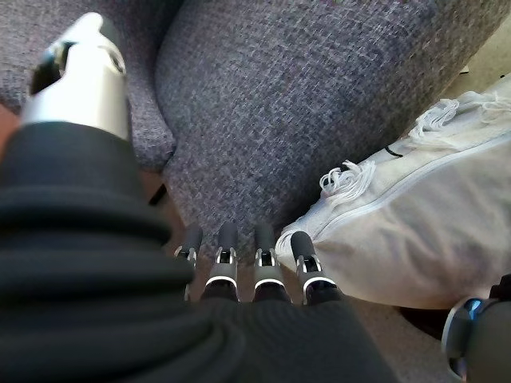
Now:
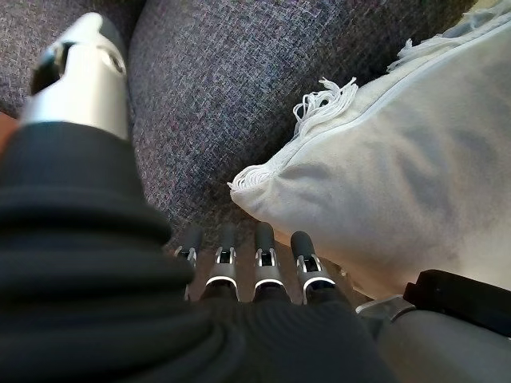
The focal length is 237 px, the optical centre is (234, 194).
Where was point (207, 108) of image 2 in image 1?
[268, 136]
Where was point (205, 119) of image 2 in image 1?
[267, 145]
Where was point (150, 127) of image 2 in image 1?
[200, 151]
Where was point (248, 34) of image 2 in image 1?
[305, 72]
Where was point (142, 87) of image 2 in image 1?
[182, 113]
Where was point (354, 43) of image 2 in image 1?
[400, 81]
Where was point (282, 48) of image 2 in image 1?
[341, 85]
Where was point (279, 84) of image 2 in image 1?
[338, 116]
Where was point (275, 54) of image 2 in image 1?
[334, 91]
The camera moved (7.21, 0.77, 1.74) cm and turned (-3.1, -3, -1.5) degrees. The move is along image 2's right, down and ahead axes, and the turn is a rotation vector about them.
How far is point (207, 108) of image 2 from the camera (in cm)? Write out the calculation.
In image 1: (268, 136)
Lens distortion: small
Corrected for the turn = (268, 136) rotated by (3.1, 3, 1.5) degrees = (283, 123)
Disparity in x = 283 - 207 = 76 px
Pixels from centre = 283 - 234 = 49 px
Depth = (focal length × move right - pixels from centre × move ahead) / disparity = (237 × 7.21 - 49 × 1.74) / 76 = (1708.77 - 85.26) / 76 = 1623.51 / 76 = 21.4 cm
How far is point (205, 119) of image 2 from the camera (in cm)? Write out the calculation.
In image 1: (267, 145)
Lens distortion: small
Corrected for the turn = (267, 145) rotated by (3.1, 3, 1.5) degrees = (282, 132)
Disparity in x = 282 - 205 = 77 px
Pixels from centre = 282 - 234 = 48 px
Depth = (focal length × move right - pixels from centre × move ahead) / disparity = (237 × 7.21 - 48 × 1.74) / 77 = (1708.77 - 83.52) / 77 = 1625.25 / 77 = 21.1 cm
